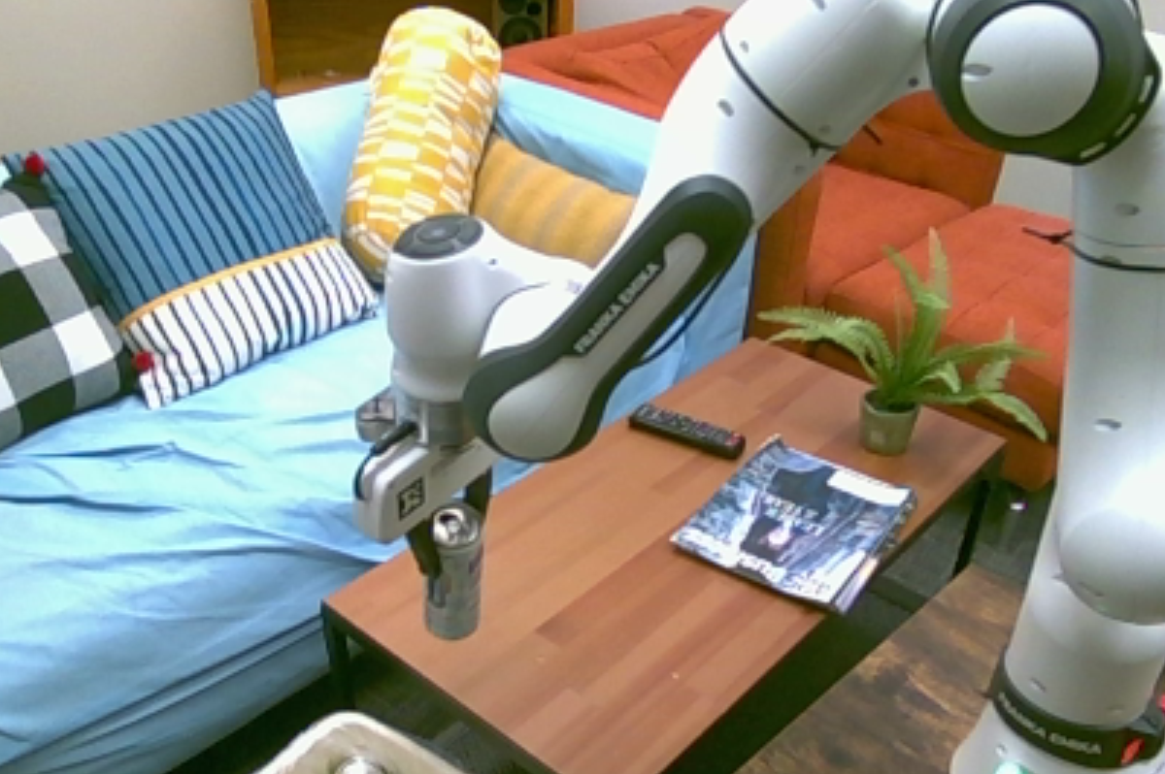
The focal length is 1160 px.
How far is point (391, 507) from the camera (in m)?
0.948
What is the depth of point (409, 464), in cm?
94.2
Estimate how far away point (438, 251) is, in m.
0.849
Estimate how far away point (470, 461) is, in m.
1.014
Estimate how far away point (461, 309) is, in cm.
86.9
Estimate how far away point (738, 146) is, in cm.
73.1
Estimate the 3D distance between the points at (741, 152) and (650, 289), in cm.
10.3
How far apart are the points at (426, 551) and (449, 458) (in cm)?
10.5
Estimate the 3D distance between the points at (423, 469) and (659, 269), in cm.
30.7
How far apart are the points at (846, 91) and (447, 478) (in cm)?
46.2
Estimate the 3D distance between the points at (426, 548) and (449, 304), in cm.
26.8
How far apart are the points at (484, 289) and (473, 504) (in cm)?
26.7
